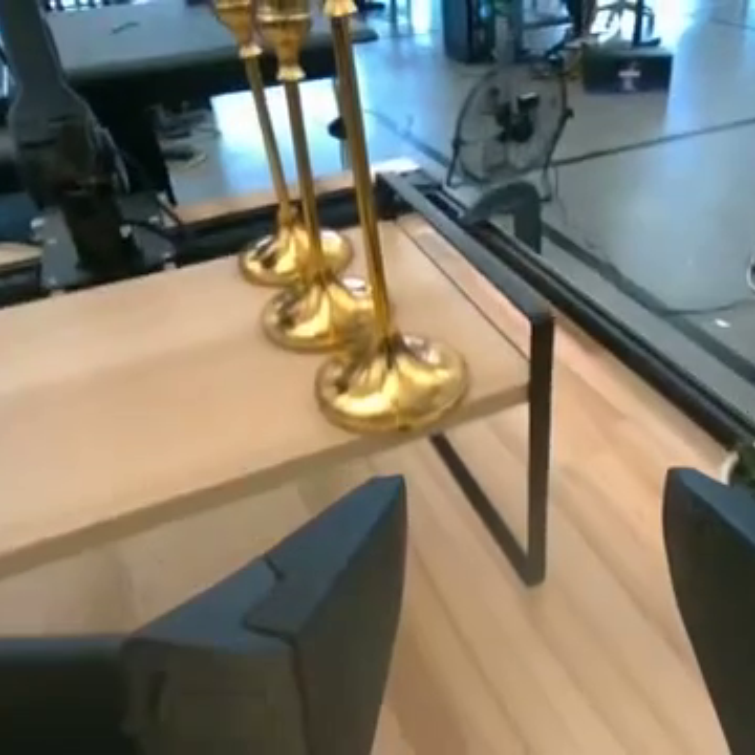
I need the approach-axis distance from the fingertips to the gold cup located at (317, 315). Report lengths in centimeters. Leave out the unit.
22.5

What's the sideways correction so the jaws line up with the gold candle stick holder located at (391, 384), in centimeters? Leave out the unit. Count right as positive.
-4.8

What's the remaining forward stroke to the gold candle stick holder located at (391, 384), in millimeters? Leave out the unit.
167

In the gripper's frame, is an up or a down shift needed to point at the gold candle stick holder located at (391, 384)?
down

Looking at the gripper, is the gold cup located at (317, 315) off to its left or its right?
left

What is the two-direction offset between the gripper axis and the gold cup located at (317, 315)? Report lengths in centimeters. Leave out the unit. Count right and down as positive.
(-9.0, 3.1)

